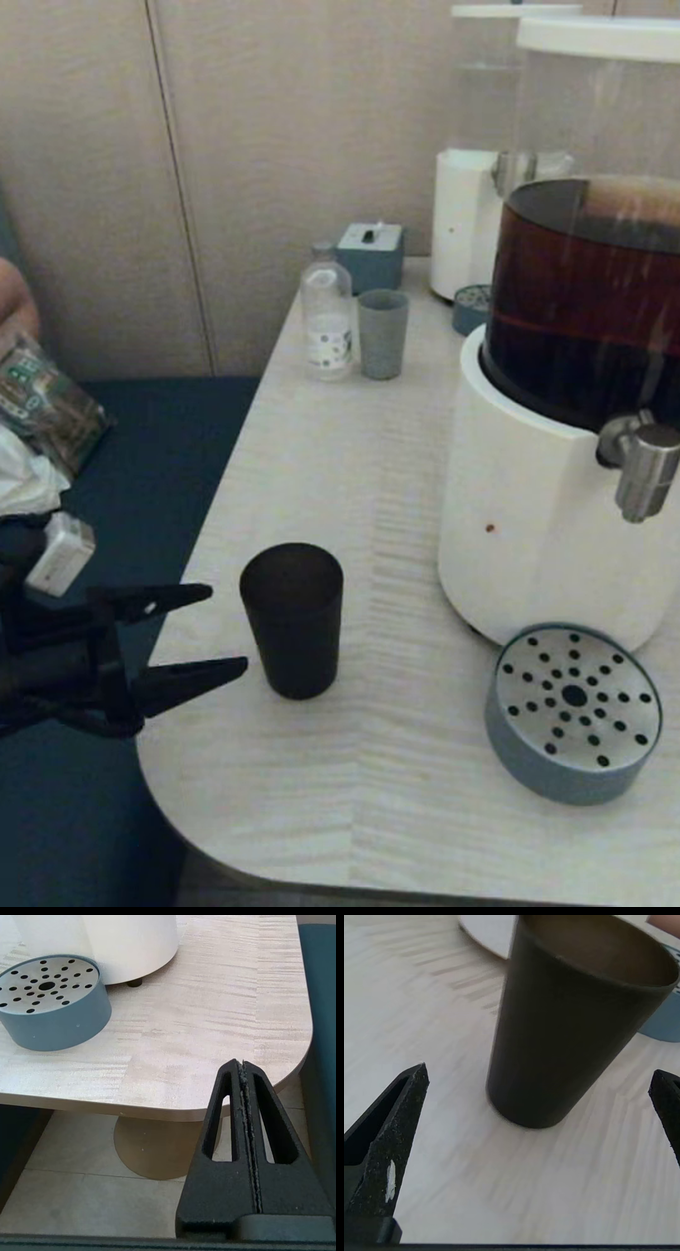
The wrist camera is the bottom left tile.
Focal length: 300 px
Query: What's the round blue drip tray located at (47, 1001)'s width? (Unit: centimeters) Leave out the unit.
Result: 11.3
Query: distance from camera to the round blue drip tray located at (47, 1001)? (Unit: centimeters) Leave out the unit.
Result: 31.4
